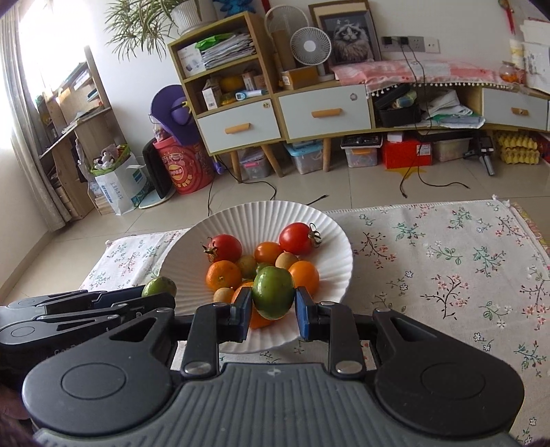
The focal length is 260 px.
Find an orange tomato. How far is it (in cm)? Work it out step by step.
Pixel: (304, 273)
Edge pixels: (289, 267), (319, 284)
Size in pixels = √((319 - 289)² + (284 - 267)²) = 34 px
Actual size ≈ 3.0 cm
Distance = focal length × actual size / size in pixels = 260 × 3.0 / 34 = 22.9 cm
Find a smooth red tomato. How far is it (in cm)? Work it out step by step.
Pixel: (298, 238)
Edge pixels: (283, 249), (315, 229)
Size in pixels = √((315 - 283)² + (249 - 229)²) = 38 px
Actual size ≈ 4.0 cm
Distance = focal length × actual size / size in pixels = 260 × 4.0 / 38 = 27.4 cm
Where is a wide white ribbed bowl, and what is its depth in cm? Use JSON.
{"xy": [254, 222], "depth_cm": 32.8}
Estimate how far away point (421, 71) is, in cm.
72.9
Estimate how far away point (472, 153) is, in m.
0.854
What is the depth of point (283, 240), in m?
0.272
